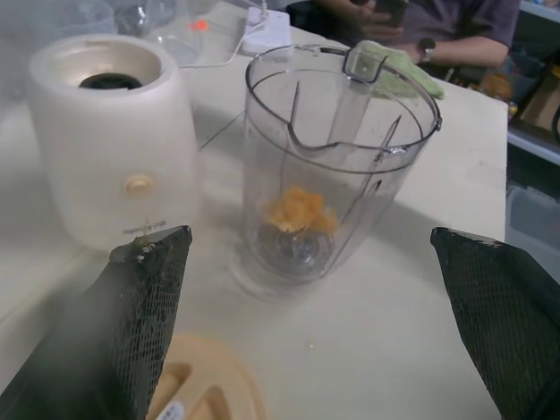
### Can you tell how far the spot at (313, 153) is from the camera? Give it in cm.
18.4cm.

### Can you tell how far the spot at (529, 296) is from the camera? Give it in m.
0.063m.

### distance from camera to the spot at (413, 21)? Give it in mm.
942mm.

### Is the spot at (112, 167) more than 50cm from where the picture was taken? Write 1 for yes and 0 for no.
0

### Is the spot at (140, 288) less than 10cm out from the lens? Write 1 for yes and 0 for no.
1

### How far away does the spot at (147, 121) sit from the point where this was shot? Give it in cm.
24.8cm.

